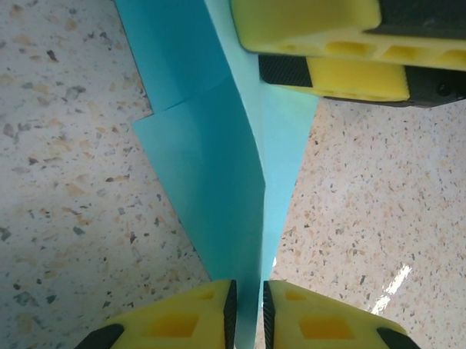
Would moving the gripper 6.8 centimetres in its pointing direction leave it still before the paper near 219,101?
no
to point at the paper near 219,101 how must the gripper move in left right and up down
[cm] Round it. Don't use digits.
one centimetre left; five centimetres up
